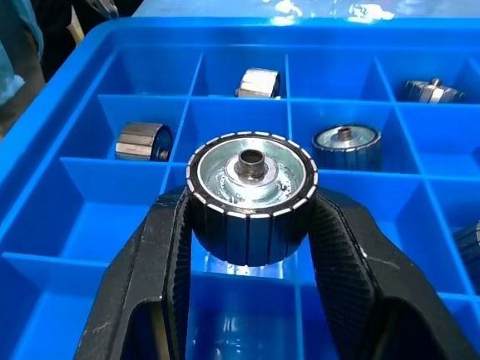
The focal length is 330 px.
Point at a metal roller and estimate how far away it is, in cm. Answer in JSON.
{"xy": [251, 181], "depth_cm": 8.3}
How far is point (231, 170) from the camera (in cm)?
8.7
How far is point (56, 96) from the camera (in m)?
0.157
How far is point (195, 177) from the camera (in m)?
0.088
